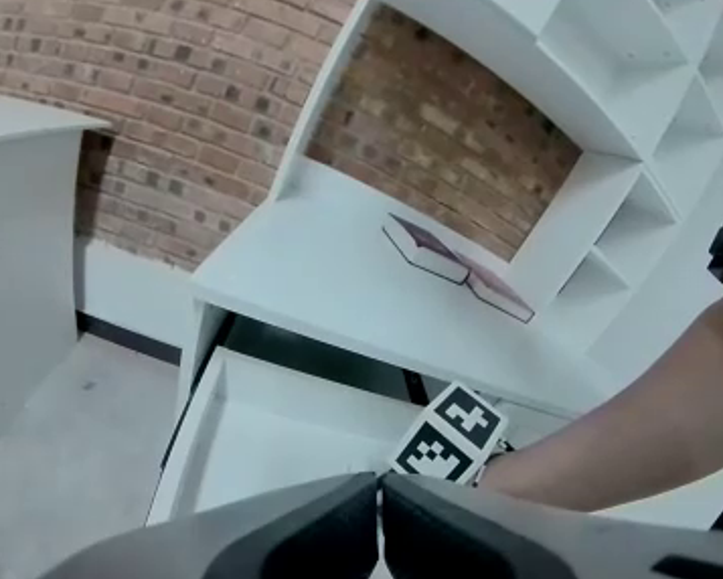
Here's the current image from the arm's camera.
- the spot at <600, 92> range from camera: 693 millimetres
- which nearer the spot at <225, 499> vs the spot at <495, 428>: the spot at <495, 428>
- the spot at <414, 355> z-depth: 323 millimetres
- depth of the spot at <638, 359>: 682 millimetres
- the spot at <600, 92> to the spot at <225, 499> dist: 1262 millimetres
- real distance the spot at <570, 213> to the spot at <414, 355>: 742 millimetres
- spatial distance the spot at <495, 428> to the spot at <638, 359>: 832 millimetres
- the spot at <570, 213> distance to camera: 754 millimetres
